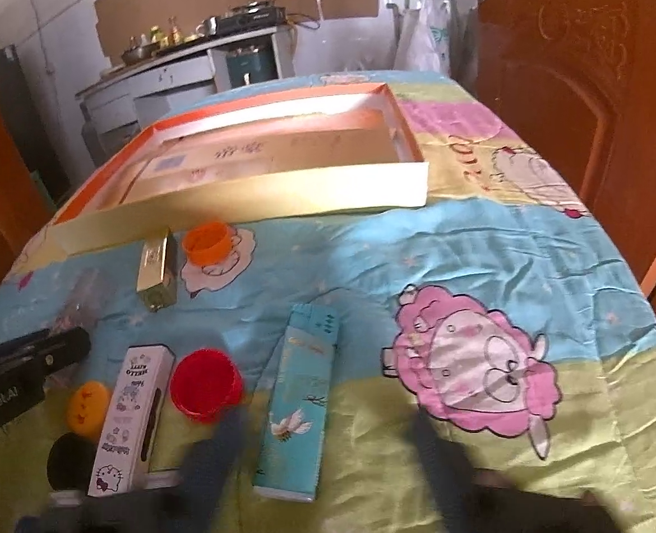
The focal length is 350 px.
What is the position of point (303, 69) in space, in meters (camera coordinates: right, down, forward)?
(-0.147, -1.191, 1.837)

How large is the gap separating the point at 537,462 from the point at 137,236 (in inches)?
11.00

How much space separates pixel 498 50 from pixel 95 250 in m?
1.009

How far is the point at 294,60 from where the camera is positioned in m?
1.796

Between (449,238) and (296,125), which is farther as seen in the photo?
(296,125)

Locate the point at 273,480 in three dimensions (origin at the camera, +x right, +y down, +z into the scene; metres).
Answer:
(-0.019, 0.070, 0.098)

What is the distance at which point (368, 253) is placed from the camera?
0.611 ft

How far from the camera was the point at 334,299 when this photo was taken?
0.545 ft

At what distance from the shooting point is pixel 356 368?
137 millimetres

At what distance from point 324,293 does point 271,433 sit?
0.251ft

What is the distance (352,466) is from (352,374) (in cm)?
3.8

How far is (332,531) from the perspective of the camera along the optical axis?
8.9cm

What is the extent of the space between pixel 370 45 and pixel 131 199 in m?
1.984

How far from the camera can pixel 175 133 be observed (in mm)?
399

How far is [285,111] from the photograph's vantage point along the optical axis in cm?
38.5

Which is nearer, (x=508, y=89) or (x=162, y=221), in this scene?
(x=162, y=221)

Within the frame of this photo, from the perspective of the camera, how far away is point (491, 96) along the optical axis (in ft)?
2.800

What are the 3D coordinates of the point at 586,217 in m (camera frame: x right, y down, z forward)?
(0.192, -0.046, 0.205)

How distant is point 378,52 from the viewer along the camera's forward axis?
1775mm

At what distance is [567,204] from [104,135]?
7.413 feet

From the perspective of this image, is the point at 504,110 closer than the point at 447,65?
Yes

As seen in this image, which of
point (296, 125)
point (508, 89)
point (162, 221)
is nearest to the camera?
point (162, 221)

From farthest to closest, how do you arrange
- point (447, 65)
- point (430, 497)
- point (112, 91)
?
1. point (112, 91)
2. point (447, 65)
3. point (430, 497)
